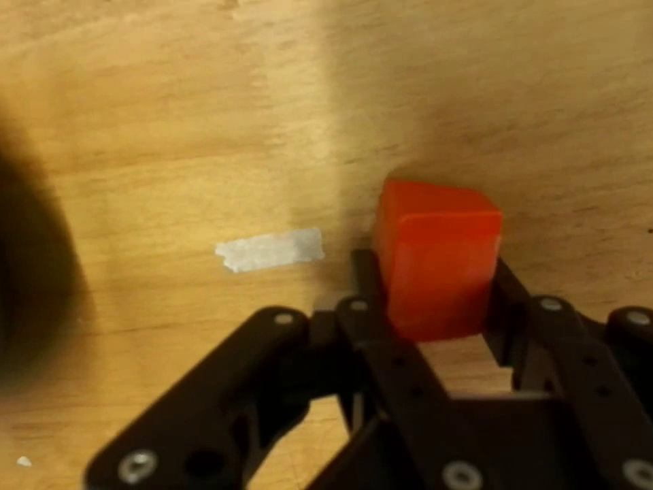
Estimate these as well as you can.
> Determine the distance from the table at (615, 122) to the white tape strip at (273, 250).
roughly 12.1 cm
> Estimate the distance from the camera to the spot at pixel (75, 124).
roughly 18.6 cm
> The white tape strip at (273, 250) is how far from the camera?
roughly 18.8 cm
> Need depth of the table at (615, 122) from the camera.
roughly 15.0 cm
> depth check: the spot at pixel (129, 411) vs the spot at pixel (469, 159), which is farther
the spot at pixel (129, 411)
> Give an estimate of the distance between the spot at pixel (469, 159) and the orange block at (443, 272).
roughly 4.5 cm
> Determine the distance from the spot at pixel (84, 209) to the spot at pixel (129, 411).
roughly 9.6 cm
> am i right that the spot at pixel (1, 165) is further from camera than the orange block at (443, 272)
yes
